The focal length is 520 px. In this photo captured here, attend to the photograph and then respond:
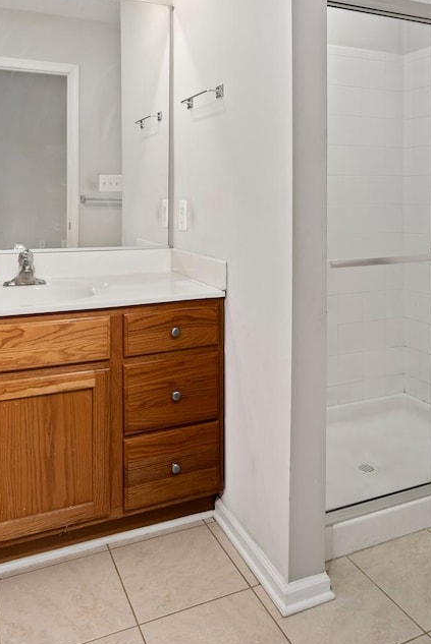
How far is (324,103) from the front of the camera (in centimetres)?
146

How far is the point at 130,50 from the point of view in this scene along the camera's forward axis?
2.13 metres

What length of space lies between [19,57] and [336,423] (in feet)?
7.10

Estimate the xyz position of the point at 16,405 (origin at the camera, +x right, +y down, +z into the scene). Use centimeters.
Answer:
(-63, 26, 164)

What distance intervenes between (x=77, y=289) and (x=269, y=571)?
1.13m

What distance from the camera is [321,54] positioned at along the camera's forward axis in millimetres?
1434

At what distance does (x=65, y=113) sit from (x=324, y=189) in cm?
119

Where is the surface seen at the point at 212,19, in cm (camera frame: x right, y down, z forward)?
(-1, -112, 182)

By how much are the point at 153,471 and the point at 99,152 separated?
1300 mm

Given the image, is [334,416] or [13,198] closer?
[13,198]

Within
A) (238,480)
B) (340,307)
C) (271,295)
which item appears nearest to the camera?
(271,295)

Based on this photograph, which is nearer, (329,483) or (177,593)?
(177,593)

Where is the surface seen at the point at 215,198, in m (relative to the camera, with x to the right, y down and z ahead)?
(0.00, -0.46, 1.92)

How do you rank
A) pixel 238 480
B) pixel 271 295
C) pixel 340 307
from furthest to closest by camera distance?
pixel 340 307 > pixel 238 480 > pixel 271 295

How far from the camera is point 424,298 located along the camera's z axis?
7.51 ft

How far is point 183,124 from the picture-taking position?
2.14 meters

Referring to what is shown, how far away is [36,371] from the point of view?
1660 mm

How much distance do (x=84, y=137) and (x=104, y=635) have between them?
175 cm

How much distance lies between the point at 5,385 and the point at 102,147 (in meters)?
1.10

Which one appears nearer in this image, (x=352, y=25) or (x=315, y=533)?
(x=315, y=533)

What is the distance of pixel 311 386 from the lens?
5.21 feet

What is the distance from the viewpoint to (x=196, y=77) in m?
1.99

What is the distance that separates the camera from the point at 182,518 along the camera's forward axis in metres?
2.04
